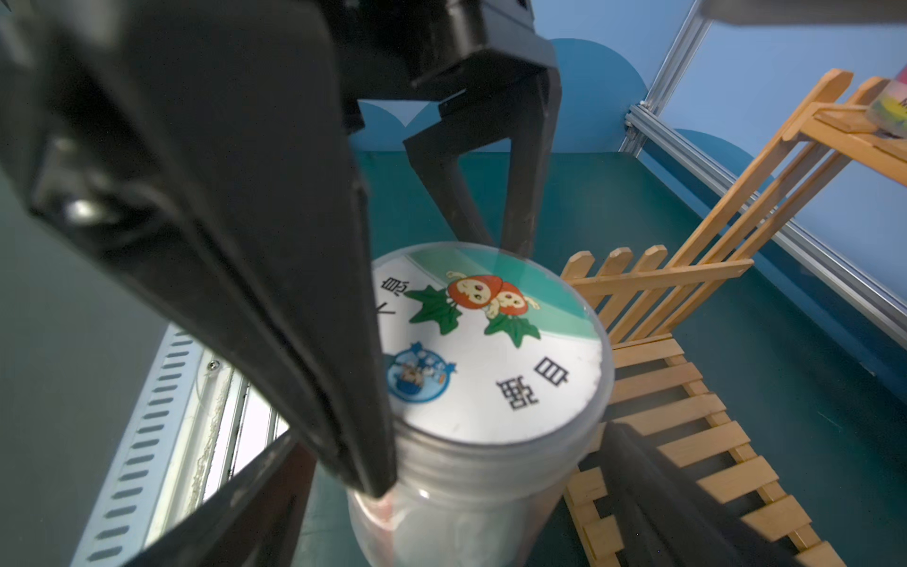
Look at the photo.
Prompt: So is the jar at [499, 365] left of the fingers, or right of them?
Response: right

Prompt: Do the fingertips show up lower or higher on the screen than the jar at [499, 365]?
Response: lower

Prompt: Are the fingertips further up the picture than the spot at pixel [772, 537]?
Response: yes

